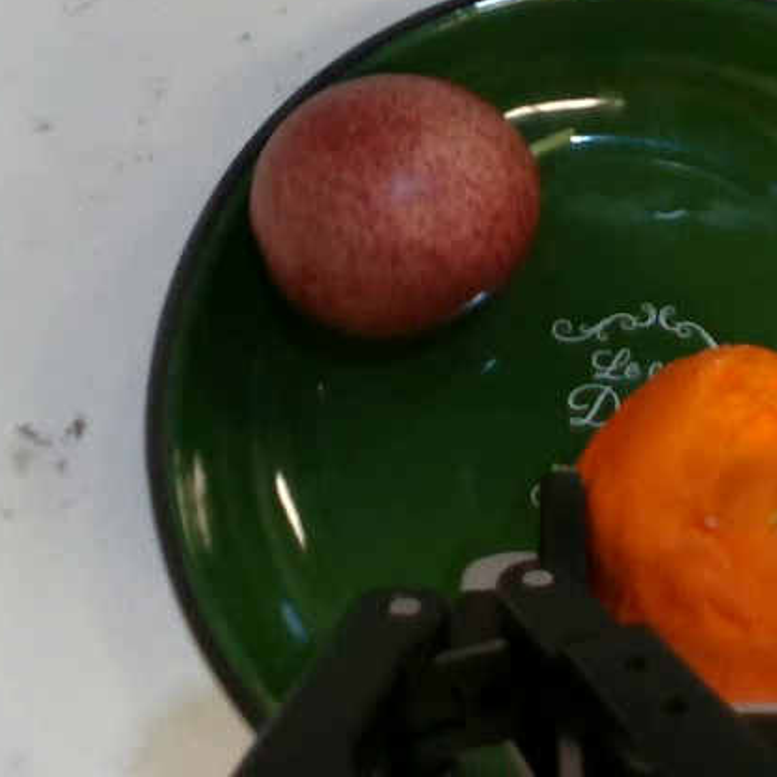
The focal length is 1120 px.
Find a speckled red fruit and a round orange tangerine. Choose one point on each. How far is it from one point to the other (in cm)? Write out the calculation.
Speckled red fruit: pixel (394, 200), depth ≈ 24.3 cm
Round orange tangerine: pixel (757, 517), depth ≈ 15.8 cm
Difference in the image plane ≈ 8.2 cm
Depth difference = 24.3 − 15.8 = 8.5 cm
Distance = √(difference in the image plane² + depth difference²) = √(8.2² + 8.5²) = 11.8 cm
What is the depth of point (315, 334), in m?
0.289
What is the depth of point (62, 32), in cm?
31.5
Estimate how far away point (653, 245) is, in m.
0.306
